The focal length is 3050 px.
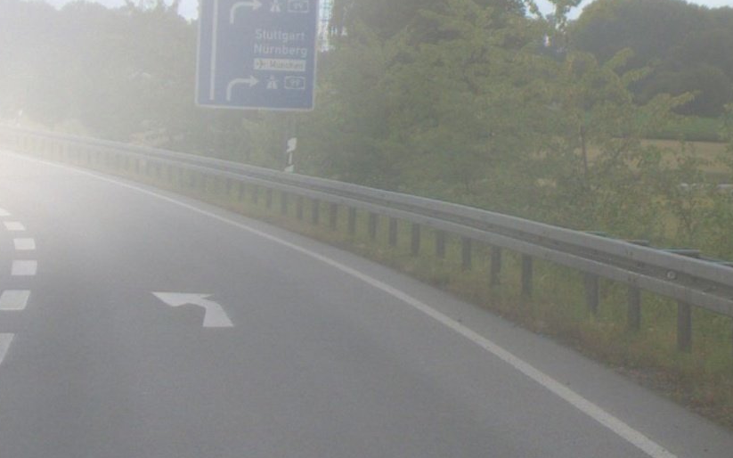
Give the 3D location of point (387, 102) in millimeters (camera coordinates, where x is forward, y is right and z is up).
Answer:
(76343, 543, 3154)

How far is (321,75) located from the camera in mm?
70817

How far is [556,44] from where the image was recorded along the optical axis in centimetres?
6604

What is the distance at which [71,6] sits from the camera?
7002 cm

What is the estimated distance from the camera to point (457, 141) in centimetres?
6697

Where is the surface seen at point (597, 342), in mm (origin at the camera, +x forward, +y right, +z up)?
(22662, 1700, -829)

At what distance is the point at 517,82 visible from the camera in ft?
215

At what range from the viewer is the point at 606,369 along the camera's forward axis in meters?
19.8

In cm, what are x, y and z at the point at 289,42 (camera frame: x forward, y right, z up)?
(7067, -180, 430)

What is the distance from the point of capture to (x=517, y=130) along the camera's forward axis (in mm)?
64888

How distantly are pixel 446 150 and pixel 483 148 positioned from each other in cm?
1131

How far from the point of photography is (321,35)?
232 ft

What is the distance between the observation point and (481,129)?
214 feet
